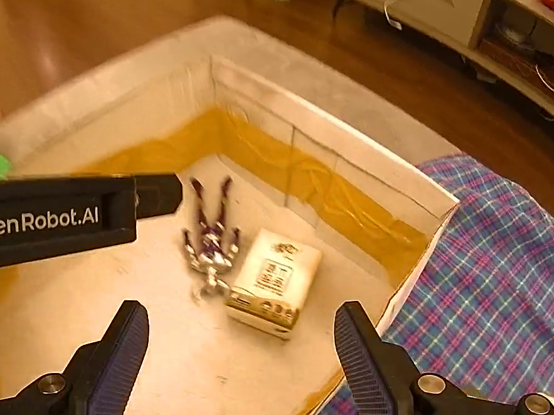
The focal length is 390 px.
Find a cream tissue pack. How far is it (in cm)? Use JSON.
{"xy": [274, 283], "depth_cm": 28.2}
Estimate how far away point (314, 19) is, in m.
1.564
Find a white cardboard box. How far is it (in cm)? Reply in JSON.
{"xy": [342, 147], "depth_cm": 25.4}
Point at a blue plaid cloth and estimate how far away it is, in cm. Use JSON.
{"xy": [542, 316], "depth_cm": 27.3}
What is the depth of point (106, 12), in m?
1.690
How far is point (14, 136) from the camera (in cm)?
43.2
